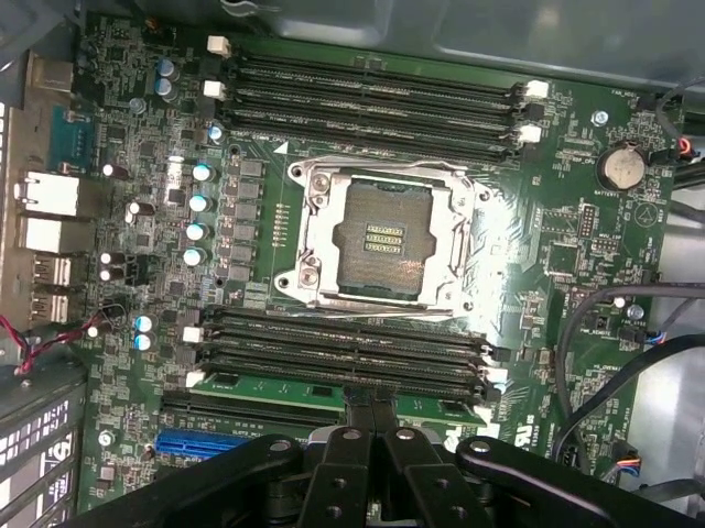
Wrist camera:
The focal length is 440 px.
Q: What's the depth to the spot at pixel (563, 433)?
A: about 22.1 centimetres
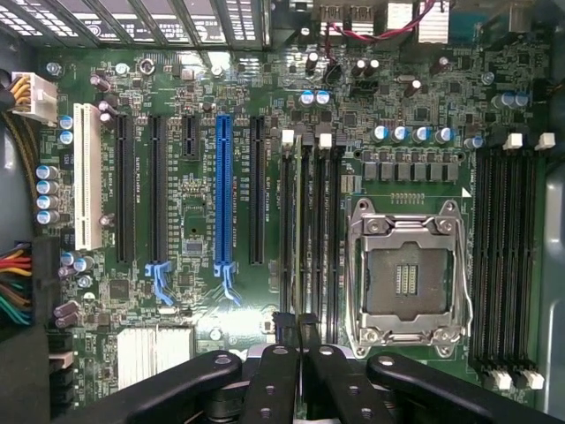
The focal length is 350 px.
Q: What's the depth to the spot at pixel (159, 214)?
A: about 21.3 centimetres
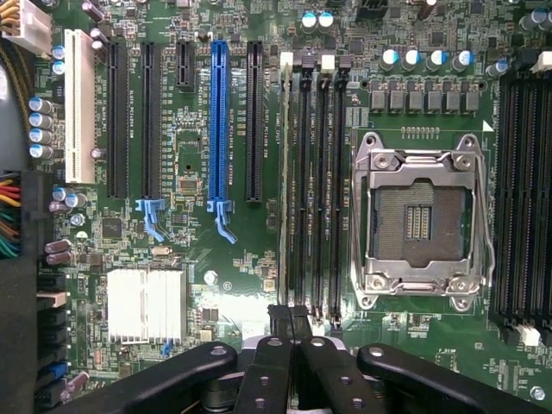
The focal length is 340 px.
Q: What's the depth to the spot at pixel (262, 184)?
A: about 20.1 centimetres
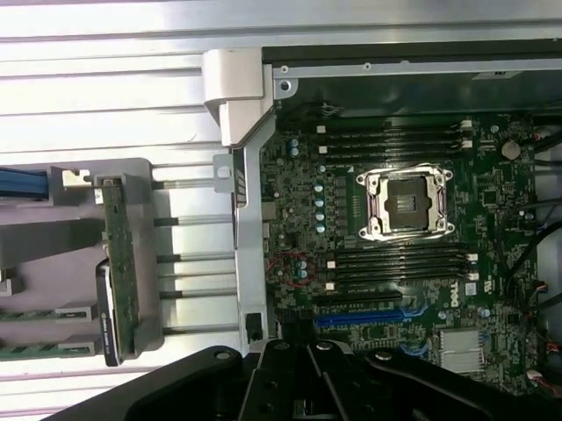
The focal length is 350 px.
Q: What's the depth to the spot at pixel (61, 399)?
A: about 37.4 centimetres
